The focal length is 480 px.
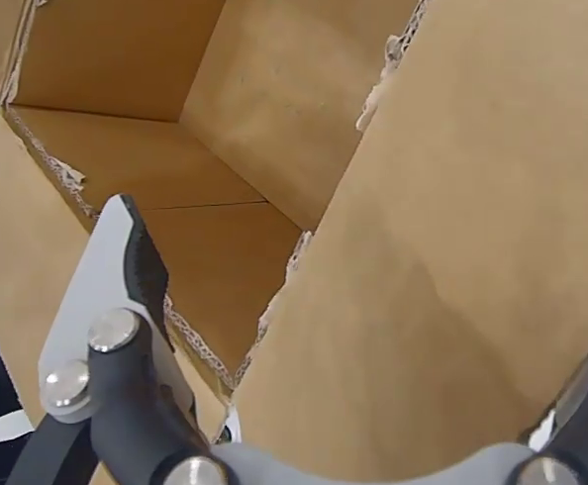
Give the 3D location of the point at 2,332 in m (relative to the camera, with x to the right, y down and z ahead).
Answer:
(-0.187, 0.056, 0.367)

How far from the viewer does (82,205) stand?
0.321m

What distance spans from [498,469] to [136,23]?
45.8 cm

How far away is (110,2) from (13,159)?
0.150 meters

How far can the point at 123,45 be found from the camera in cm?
43.7

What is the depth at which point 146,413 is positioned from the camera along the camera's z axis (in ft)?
0.276

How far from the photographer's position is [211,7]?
0.457 m

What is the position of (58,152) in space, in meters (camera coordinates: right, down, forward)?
(-0.165, -0.063, 0.369)

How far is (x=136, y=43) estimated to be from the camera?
0.442 m

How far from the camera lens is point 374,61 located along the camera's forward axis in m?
0.354

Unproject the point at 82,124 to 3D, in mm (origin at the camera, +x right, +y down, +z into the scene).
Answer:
(-178, -98, 433)

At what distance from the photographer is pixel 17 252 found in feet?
1.170

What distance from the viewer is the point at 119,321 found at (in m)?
0.096

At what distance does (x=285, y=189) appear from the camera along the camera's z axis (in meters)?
0.422
